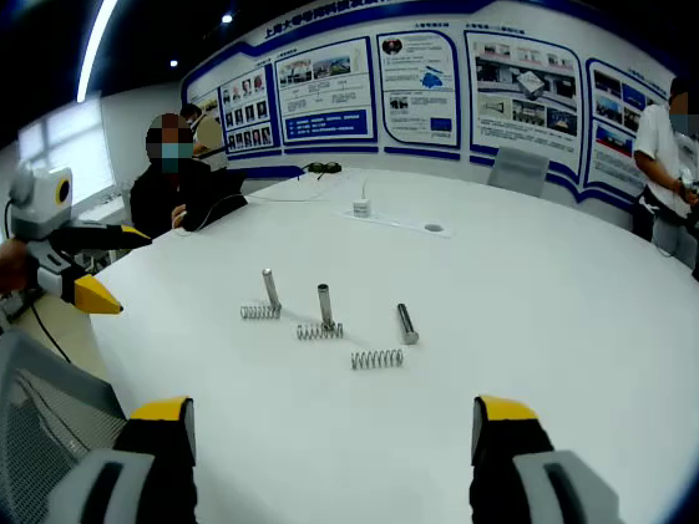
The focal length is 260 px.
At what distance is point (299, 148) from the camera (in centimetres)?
273.6

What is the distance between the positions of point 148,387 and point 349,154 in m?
2.583

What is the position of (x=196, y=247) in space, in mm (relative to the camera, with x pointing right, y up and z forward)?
(-355, 39, 536)

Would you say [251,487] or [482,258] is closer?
[251,487]

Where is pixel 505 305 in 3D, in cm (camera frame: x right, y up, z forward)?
(21.5, -5.6, 31.2)

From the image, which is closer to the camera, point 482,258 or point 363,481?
point 363,481

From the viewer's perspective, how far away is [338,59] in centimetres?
195.1

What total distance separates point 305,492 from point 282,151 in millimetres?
3227

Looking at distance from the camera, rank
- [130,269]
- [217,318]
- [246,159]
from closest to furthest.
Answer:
[217,318]
[130,269]
[246,159]

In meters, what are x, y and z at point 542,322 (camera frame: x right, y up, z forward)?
(0.260, -0.076, 0.274)

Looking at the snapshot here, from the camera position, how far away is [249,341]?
28.1 centimetres

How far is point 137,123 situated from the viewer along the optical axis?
9.384 feet

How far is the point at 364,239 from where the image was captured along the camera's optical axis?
50.4 centimetres

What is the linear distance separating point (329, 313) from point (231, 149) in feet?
12.714

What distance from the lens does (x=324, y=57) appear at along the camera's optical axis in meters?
2.000

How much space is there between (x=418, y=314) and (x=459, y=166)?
2.055 metres

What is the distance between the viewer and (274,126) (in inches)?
107.72

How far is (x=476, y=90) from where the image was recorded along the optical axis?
1.551 meters

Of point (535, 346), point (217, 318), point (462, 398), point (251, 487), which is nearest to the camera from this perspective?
point (251, 487)

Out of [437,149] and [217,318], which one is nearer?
[217,318]

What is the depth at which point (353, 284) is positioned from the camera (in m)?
0.376

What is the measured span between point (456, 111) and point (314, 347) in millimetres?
2170

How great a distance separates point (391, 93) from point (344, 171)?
1355 mm
